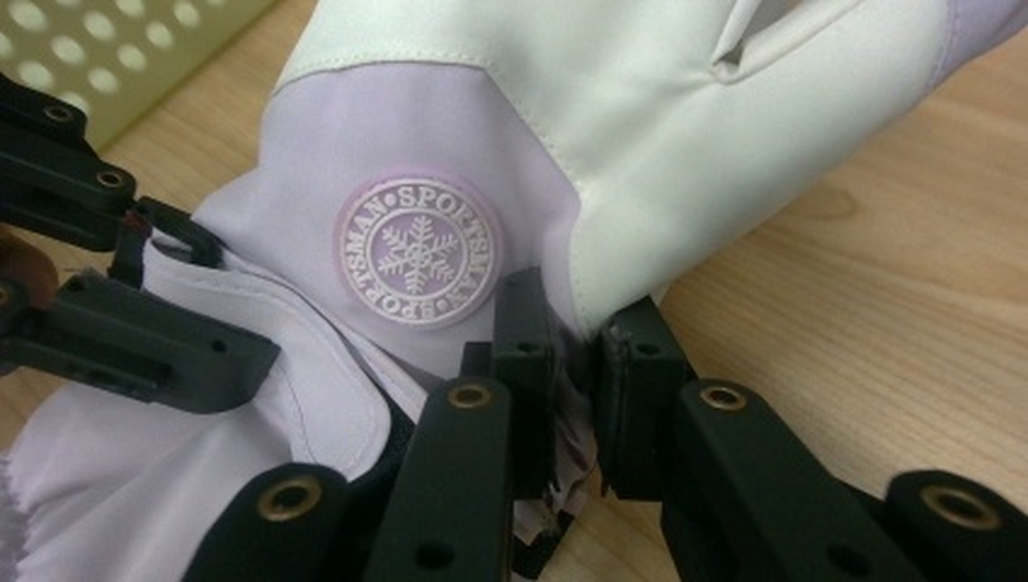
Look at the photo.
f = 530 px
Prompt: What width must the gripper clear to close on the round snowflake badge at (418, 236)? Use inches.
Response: 1.0 inches.

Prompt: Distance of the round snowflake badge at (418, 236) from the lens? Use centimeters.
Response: 8.6 centimeters.

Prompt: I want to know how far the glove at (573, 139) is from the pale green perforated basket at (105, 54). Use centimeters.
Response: 22.8 centimeters.

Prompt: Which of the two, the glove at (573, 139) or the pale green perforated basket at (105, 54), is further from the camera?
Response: The pale green perforated basket.

